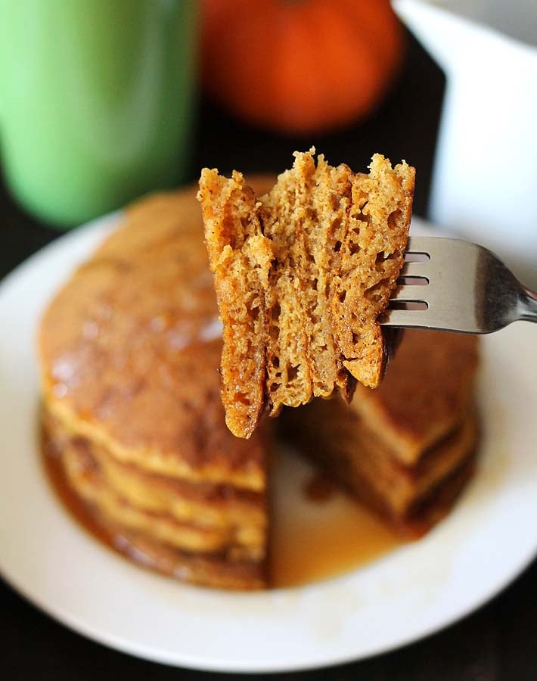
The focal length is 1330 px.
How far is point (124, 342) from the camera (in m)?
0.345
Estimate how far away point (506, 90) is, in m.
0.315
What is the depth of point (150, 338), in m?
0.345
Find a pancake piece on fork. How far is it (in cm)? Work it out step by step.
Position in the image: (305, 281)
Opposite edges: (248, 435), (336, 167)
Size in pixels = sqrt((336 - 248)**2 + (435 - 167)**2) = 282 px
Actual size ~ 5.5 cm
Depth = focal length * actual size / size in pixels = 1330 * 5.5 / 282 = 25.9 cm
